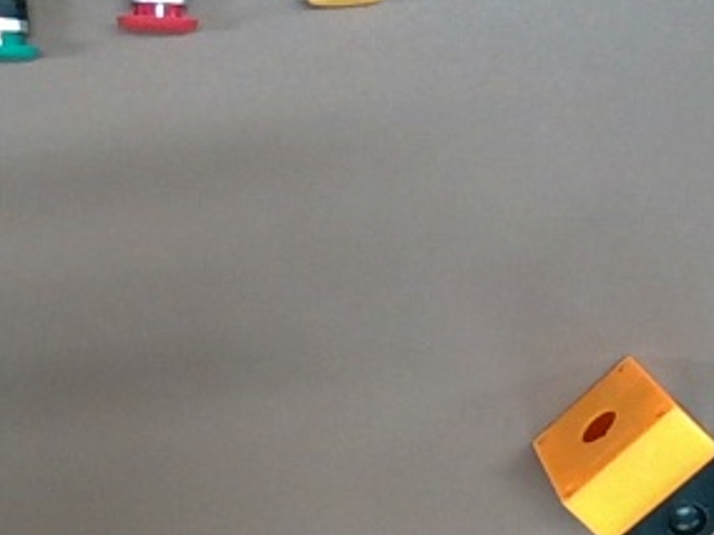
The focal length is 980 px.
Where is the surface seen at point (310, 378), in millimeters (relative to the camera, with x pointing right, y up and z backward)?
(-26, -61, -529)

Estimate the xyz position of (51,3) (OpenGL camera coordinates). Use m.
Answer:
(-0.151, 0.130, -0.477)

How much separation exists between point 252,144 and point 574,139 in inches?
6.37

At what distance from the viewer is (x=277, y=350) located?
1.722 feet

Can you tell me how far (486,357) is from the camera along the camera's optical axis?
0.530 meters

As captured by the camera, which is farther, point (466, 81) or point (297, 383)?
point (297, 383)

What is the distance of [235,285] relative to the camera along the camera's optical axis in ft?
1.689

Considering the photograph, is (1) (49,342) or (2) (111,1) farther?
(1) (49,342)

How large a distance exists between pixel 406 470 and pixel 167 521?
140mm

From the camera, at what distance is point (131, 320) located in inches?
20.36

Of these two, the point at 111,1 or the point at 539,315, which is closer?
the point at 111,1

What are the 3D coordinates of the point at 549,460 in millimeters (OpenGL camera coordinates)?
(100, -102, -514)

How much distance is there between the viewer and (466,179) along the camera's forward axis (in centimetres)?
50.6

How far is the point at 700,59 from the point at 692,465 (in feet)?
0.649

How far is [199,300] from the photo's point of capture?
0.516m

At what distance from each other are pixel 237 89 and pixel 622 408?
25.1cm

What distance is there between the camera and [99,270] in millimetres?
510

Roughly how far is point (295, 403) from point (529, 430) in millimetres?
130

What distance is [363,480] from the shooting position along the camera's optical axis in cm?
54.5

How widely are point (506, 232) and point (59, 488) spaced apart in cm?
28.7

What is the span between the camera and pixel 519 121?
501 millimetres
